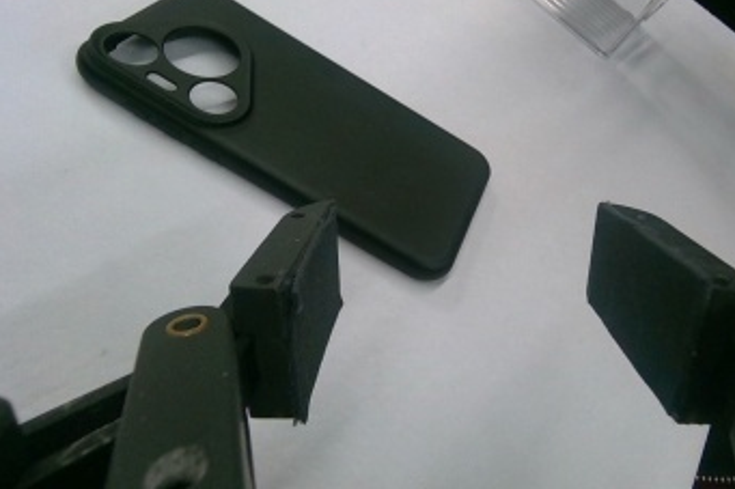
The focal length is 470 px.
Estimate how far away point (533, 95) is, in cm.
28.6
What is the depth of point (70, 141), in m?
0.164
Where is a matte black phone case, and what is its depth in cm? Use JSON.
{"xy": [317, 136], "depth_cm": 19.4}
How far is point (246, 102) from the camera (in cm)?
18.5
